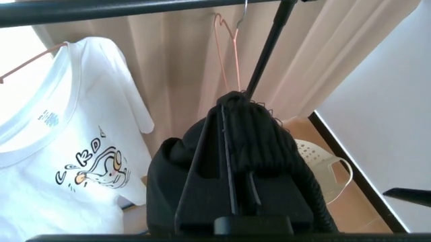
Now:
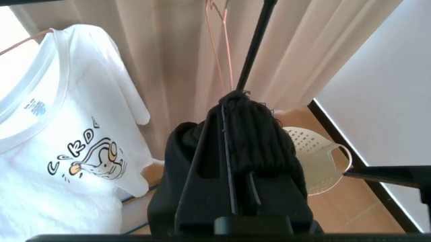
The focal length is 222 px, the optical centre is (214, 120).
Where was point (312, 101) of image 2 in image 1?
[312, 113]
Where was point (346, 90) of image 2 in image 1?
[347, 103]
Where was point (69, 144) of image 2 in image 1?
[77, 154]
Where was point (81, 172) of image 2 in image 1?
[86, 181]
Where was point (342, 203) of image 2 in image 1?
[342, 216]
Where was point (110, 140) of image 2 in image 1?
[116, 149]
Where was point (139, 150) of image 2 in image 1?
[141, 158]
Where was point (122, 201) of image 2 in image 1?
[123, 209]
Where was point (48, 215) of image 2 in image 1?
[52, 224]
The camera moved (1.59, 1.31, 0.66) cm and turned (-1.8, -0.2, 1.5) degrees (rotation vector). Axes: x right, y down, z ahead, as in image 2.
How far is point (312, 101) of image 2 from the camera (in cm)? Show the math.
Match in image 1: (312, 113)
Lens distortion: small
Without the rotation = (312, 113) rotated by (1.8, 0.2, -1.5) degrees = (313, 103)
Disparity in y = 103 - 101 = 2 px, too small to triangulate
Depth by eye ≈ 165.8 cm
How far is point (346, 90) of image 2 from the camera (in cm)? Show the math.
Match in image 1: (347, 103)
Lens distortion: small
Without the rotation = (347, 103) rotated by (1.8, 0.2, -1.5) degrees = (348, 92)
Disparity in x = 348 - 346 = 2 px, too small to triangulate
Depth by eye ≈ 138.7 cm
